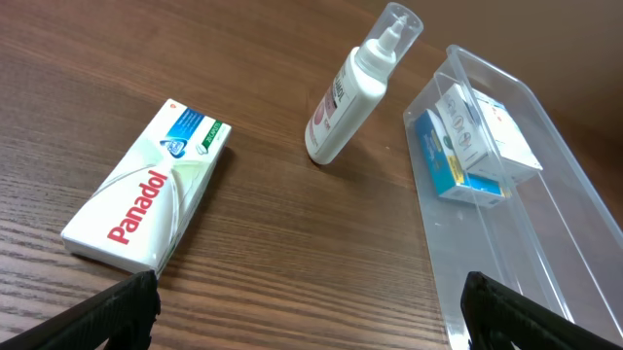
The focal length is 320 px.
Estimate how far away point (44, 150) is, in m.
0.202
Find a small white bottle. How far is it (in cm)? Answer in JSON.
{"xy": [355, 92], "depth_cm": 23.3}
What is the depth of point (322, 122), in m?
0.271
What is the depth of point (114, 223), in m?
0.174
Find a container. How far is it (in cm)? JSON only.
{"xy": [552, 203], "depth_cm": 31.7}
